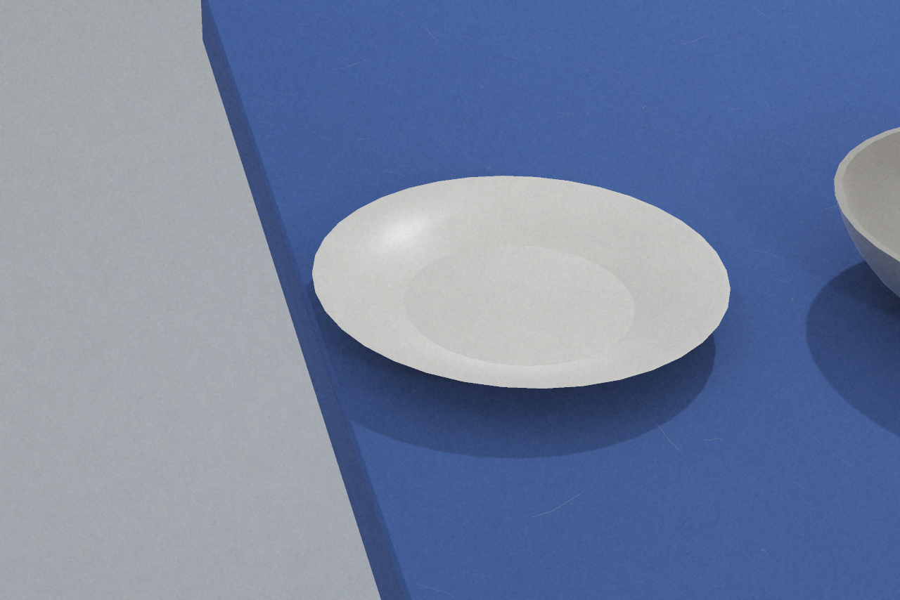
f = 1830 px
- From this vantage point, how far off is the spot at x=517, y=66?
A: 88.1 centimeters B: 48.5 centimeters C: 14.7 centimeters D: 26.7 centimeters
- A
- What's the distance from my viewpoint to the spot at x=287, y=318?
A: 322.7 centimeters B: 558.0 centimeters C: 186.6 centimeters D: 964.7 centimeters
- C
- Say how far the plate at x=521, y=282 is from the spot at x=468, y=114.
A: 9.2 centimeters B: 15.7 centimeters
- B
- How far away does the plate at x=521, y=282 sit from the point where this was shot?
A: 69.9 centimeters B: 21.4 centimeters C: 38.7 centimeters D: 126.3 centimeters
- A
